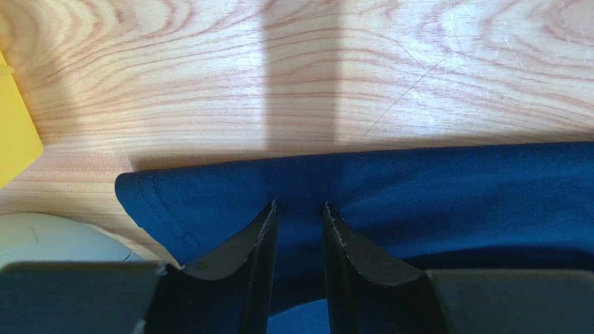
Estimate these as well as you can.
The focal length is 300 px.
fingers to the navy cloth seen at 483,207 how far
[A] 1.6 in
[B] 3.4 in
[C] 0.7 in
B
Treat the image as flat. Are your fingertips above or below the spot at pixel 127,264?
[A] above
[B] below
A
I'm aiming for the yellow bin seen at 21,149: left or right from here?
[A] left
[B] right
A
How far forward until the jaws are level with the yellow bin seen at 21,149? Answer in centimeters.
0.8 cm
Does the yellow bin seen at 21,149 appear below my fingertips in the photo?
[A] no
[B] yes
A
